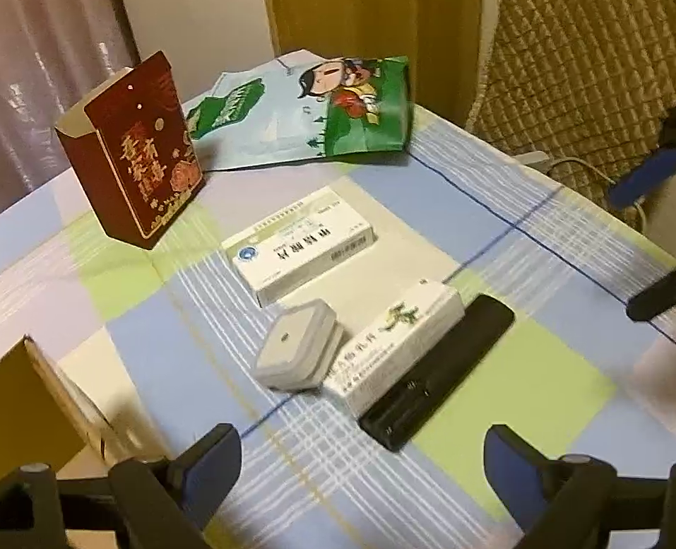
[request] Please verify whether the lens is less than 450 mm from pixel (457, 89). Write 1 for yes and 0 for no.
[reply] 0
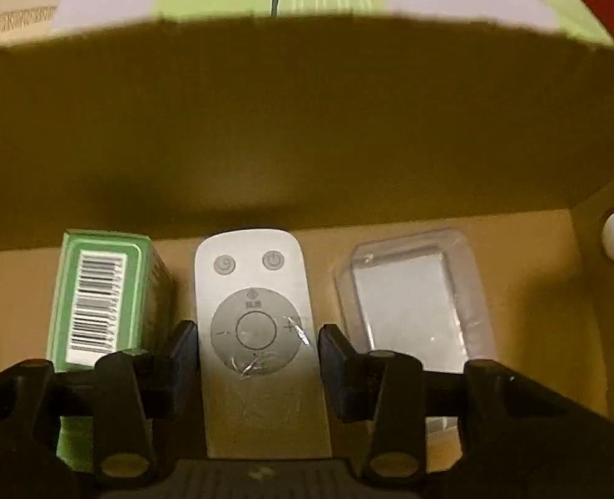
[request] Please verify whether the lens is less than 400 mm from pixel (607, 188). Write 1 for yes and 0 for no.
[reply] 1
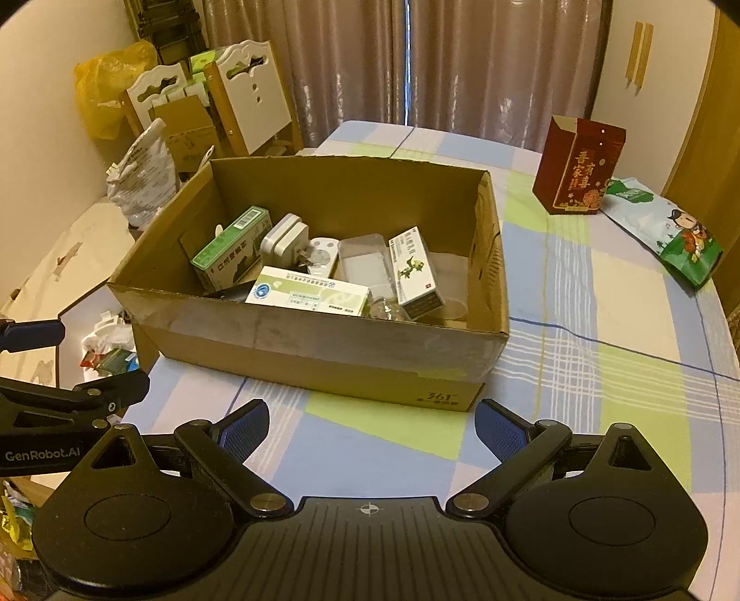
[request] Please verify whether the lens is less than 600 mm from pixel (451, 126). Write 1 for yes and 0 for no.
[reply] 0
